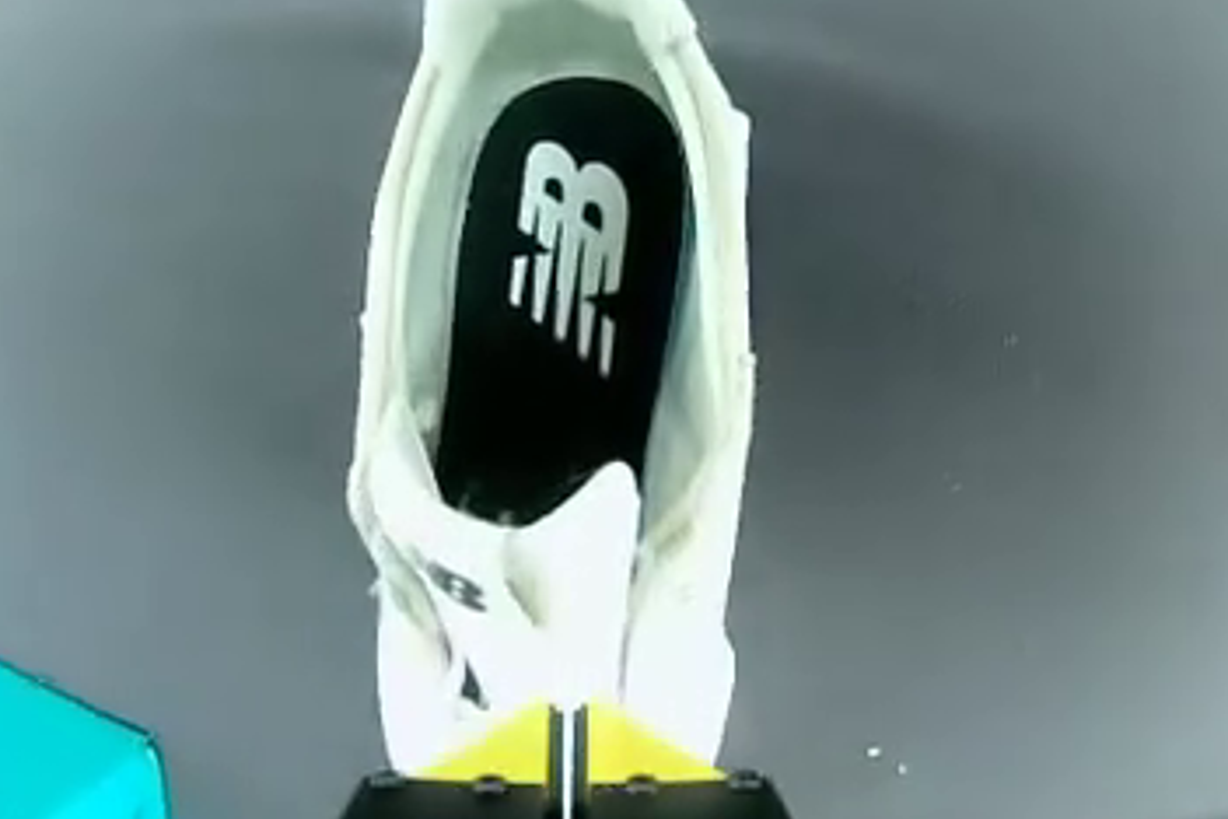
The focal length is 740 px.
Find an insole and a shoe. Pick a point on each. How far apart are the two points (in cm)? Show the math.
Insole: at (579, 215), depth: about 18.5 cm
Shoe: at (554, 404), depth: about 19.5 cm
Difference in the image plane: about 4.9 cm
Depth difference = 19.5 - 18.5 = 1.0 cm
Straight-line distance = sqrt(difference in the image plane^2 + depth difference^2) = sqrt(4.9^2 + 1.0^2) = 5.0 cm
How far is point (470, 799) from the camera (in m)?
0.08
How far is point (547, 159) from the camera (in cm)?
18.3
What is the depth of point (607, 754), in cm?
9.6
